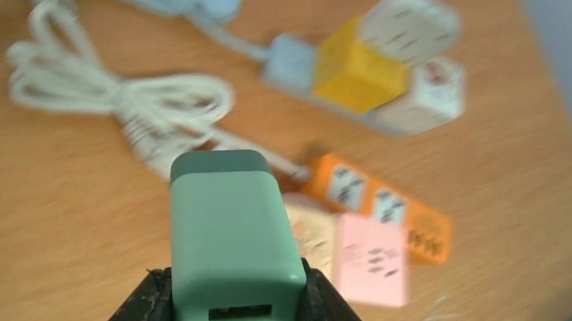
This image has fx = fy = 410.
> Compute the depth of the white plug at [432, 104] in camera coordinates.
It's 36.2 centimetres away.
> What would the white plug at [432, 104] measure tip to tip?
7.8 centimetres or so.
